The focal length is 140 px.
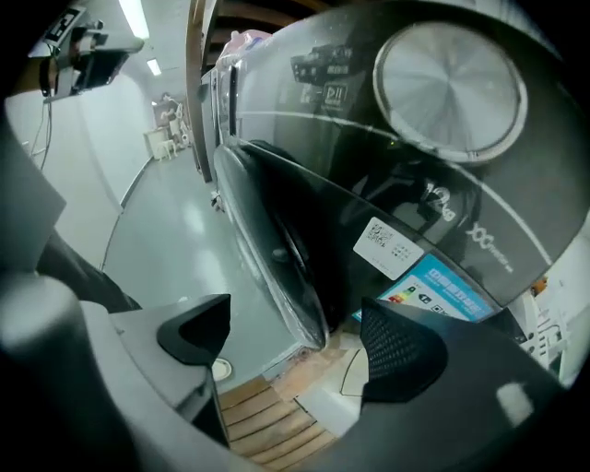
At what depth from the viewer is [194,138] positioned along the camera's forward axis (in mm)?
1119

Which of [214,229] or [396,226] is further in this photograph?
[214,229]

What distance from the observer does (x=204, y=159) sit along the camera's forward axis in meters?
1.313

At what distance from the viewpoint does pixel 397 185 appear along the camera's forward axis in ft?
0.202

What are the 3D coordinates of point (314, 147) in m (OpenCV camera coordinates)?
(0.015, -0.063, 0.094)

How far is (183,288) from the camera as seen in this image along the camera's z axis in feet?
2.146

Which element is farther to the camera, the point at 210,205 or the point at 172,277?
the point at 210,205

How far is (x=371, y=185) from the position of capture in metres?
0.074

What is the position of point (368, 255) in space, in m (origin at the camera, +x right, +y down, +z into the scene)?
(0.054, 0.018, 0.094)

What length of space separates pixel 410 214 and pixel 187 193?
6.099 feet

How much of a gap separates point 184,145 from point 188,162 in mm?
1651

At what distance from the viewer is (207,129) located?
67.5cm

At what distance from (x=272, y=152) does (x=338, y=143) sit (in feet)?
0.284

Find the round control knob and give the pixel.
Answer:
(449, 81)

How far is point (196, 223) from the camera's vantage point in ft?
3.348

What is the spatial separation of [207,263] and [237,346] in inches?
20.48

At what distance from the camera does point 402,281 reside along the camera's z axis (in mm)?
77

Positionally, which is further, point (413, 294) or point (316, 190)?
point (316, 190)
